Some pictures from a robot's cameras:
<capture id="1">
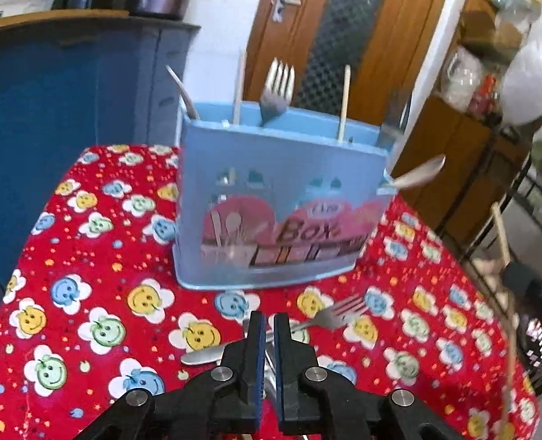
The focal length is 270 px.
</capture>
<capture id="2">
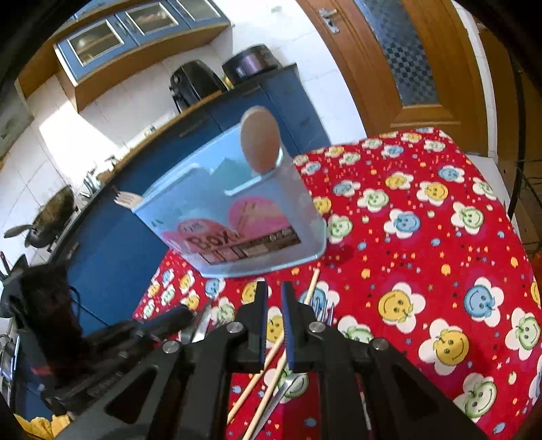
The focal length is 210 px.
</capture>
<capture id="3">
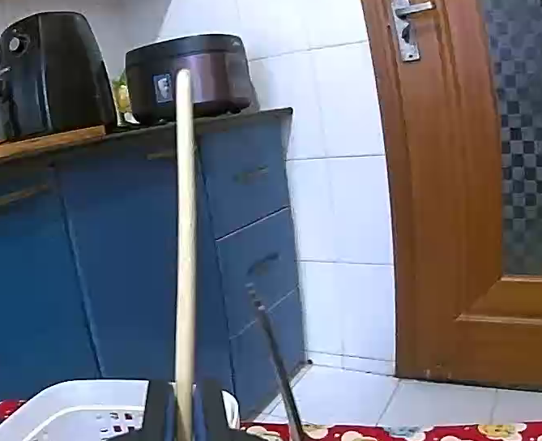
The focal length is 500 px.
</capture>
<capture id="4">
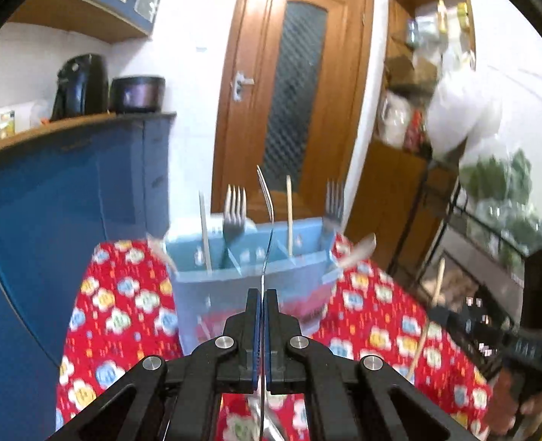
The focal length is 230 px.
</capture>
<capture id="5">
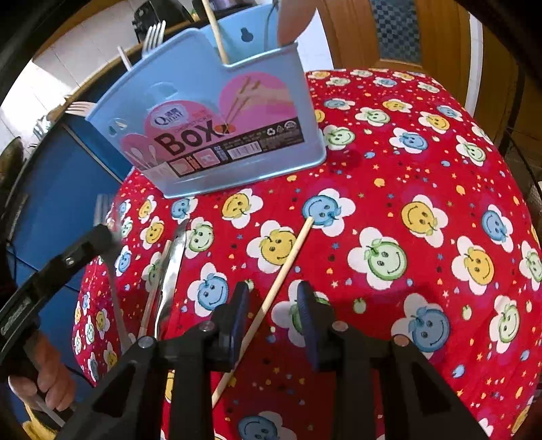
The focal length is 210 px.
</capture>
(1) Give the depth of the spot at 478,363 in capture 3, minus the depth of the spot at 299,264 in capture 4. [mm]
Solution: 1054 mm
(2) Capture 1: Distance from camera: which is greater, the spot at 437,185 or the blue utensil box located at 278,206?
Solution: The spot at 437,185
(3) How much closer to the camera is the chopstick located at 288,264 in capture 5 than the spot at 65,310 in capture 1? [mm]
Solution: 35 mm
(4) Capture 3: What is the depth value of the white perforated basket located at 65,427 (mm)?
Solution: 280 mm
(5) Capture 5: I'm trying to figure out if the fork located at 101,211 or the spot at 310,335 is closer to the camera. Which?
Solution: The spot at 310,335
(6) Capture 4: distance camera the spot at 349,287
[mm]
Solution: 399 mm
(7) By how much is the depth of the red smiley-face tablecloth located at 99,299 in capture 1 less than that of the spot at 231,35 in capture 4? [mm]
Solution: 857 mm
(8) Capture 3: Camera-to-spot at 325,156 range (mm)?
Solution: 1376 mm
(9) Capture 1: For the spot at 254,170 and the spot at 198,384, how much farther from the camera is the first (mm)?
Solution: 97 mm
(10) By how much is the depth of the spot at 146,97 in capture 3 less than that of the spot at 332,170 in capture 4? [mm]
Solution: 290 mm
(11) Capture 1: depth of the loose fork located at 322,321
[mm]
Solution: 227 mm
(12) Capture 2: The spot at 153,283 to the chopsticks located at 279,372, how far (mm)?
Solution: 341 mm
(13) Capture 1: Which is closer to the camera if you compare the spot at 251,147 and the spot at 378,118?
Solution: The spot at 251,147
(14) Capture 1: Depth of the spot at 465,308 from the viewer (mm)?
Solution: 284 mm
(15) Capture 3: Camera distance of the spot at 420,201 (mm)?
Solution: 1252 mm
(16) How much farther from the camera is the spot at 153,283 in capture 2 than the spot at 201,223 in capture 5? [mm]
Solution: 191 mm
